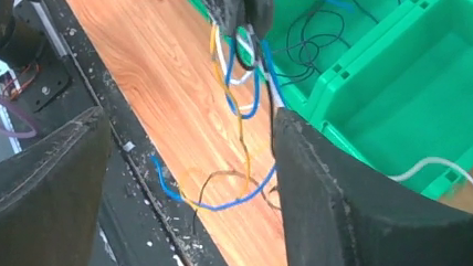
Check whether the green bin tray at pixel (x=460, y=74) sits less than 90 cm away from the jaw tips. True or false?
=> true
